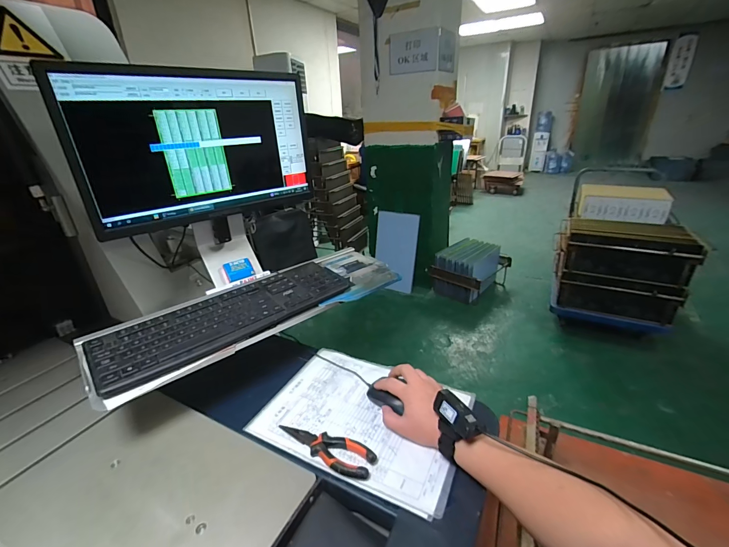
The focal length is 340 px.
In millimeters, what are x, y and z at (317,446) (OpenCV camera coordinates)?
(-67, 247, 486)

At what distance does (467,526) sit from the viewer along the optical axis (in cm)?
39.9

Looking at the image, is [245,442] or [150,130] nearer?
[245,442]

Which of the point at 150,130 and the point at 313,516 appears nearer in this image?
the point at 313,516

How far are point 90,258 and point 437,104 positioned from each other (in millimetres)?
2033

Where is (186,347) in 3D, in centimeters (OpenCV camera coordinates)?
(-28.1, 11.7, 53.8)

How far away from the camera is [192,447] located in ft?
1.621

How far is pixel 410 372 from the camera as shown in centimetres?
54.2

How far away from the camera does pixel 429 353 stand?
2036 mm

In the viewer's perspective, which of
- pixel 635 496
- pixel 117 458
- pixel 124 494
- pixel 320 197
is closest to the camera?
pixel 124 494

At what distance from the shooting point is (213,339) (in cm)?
55.8

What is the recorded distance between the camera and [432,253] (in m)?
2.640

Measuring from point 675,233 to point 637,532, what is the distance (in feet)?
7.070

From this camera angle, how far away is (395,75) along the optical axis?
2.233 m

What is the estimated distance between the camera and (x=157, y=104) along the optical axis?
1.898ft

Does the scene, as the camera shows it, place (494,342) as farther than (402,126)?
No

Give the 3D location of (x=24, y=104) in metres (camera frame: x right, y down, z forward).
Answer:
(-0.710, -0.353, 0.711)

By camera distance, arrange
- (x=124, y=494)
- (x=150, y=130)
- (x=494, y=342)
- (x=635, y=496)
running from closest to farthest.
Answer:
(x=124, y=494) → (x=150, y=130) → (x=635, y=496) → (x=494, y=342)

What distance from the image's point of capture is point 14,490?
1.503ft

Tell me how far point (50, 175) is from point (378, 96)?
2.022m

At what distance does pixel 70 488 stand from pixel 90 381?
139 millimetres

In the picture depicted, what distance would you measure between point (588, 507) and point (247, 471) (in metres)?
0.394

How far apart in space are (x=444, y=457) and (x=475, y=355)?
5.395 ft
